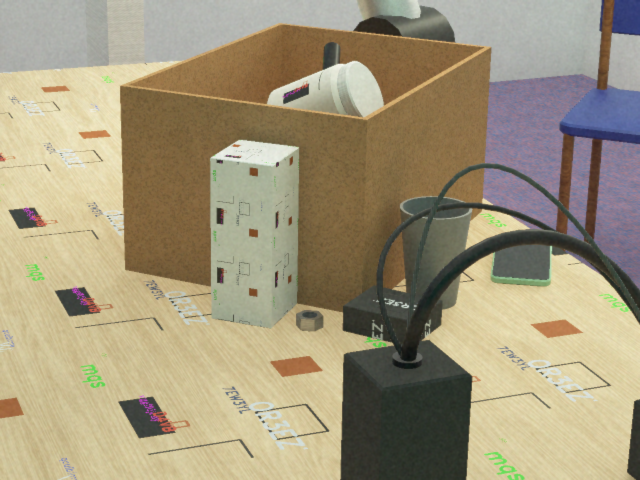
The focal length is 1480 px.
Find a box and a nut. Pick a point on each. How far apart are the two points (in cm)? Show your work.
Box: pixel (254, 232), depth ~ 153.4 cm
Nut: pixel (309, 320), depth ~ 155.5 cm
Gap in the image plane ~ 10.9 cm
Depth gap = 155.5 - 153.4 = 2.1 cm
Distance = sqrt(gap in the image plane**2 + depth gap**2) = sqrt(10.9**2 + 2.1**2) = 11.1 cm
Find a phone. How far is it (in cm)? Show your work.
Location: (522, 265)
Opposite edges: (492, 263), (550, 266)
Size in pixels = sqrt((550 - 492)**2 + (266 - 263)**2) = 58 px
Real size ~ 6.8 cm
Depth = focal length * real size / size in pixels = 1480 * 6.8 / 58 = 173.5 cm
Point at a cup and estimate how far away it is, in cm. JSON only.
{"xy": [437, 244], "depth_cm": 158.5}
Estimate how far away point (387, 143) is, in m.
1.59
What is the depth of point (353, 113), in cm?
162.2
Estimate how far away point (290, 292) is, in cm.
160.4
